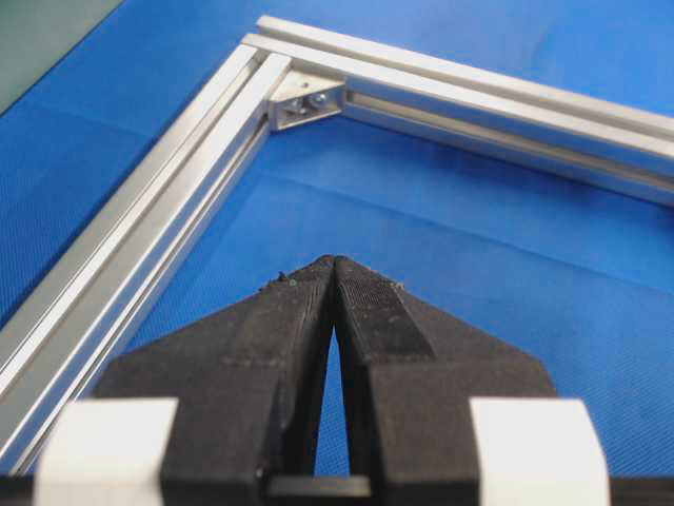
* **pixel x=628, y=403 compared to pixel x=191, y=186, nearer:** Pixel x=628, y=403.
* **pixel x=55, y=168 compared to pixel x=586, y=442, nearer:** Pixel x=586, y=442.
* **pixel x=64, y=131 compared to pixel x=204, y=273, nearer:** Pixel x=204, y=273.
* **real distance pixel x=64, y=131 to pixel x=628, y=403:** 0.27 m.
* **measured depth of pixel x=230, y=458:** 0.06 m.
